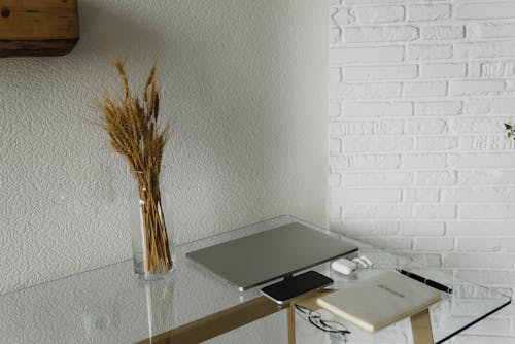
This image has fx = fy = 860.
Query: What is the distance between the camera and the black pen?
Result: approx. 5.6 feet
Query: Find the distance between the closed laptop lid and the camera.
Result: approx. 6.0 feet
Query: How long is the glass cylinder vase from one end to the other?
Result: approx. 0.6 feet
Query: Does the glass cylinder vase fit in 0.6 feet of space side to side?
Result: yep
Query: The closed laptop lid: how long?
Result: approx. 1.2 feet
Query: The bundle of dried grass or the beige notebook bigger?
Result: the bundle of dried grass
